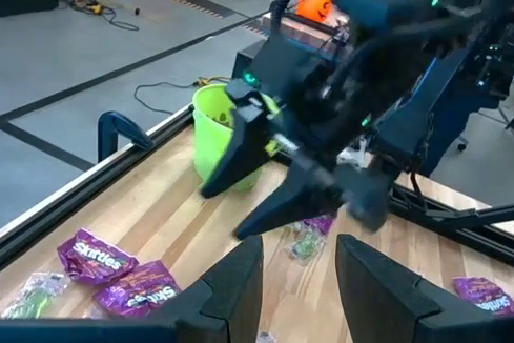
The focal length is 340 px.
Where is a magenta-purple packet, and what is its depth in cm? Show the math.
Position in the image: (145, 288)
Edge pixels: (109, 312), (169, 273)
Span in the image = sqrt((169 - 109)**2 + (312 - 273)**2) = 72 px
Actual span ~ 7.5 cm
Depth = focal length * actual span / span in the image = 340 * 7.5 / 72 = 35.4 cm
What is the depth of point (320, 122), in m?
0.250
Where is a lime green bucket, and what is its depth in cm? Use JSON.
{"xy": [212, 104], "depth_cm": 55.1}
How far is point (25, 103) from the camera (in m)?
1.946
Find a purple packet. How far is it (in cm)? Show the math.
Position in the image: (96, 262)
Edge pixels: (61, 245), (119, 277)
Span in the image = sqrt((119 - 61)**2 + (277 - 245)**2) = 66 px
Actual span ~ 7.3 cm
Depth = focal length * actual span / span in the image = 340 * 7.3 / 66 = 37.6 cm
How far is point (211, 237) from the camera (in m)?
0.456
